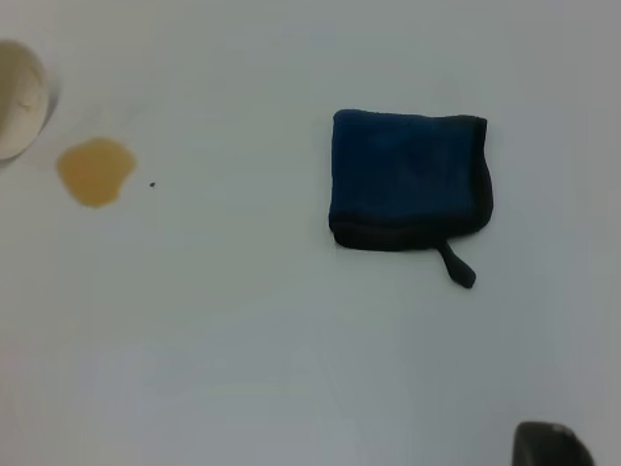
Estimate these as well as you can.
Between the point at x=549, y=456 and the point at x=586, y=61, the more distant from the lens is the point at x=586, y=61.
The point at x=63, y=325 is at a depth of 54 cm.
The distance from the camera to the point at x=148, y=86 comes out to 66 cm.
The camera depth at the point at x=594, y=125 is 61 cm.
